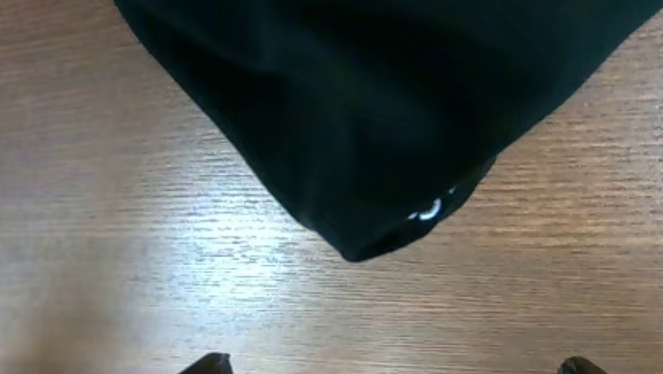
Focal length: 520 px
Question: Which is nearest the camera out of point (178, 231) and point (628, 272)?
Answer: point (628, 272)

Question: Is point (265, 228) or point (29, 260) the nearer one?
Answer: point (265, 228)

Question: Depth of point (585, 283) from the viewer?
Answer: 14.6 cm

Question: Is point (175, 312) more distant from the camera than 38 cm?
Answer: no

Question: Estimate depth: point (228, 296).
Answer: 21.2 cm

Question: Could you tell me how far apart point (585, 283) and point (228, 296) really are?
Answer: 13.4 cm

